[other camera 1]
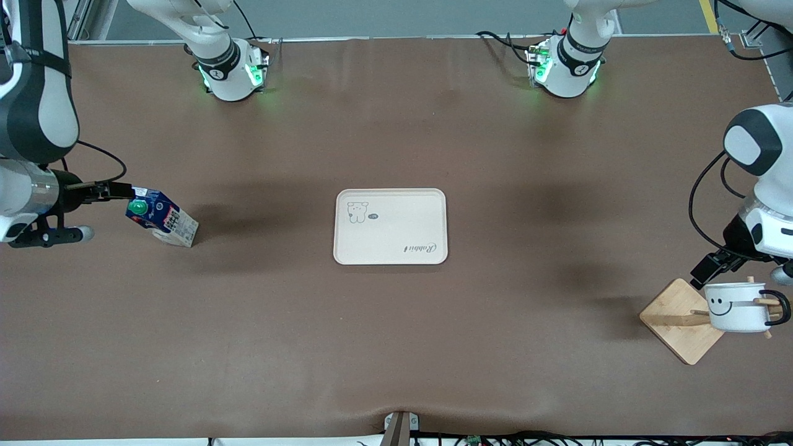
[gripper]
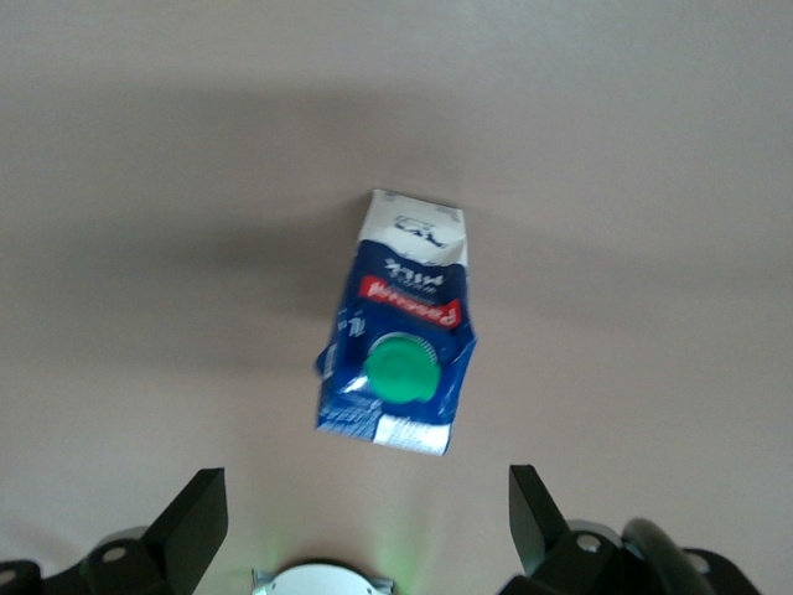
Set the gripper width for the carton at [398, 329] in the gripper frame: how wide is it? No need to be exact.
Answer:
7 cm
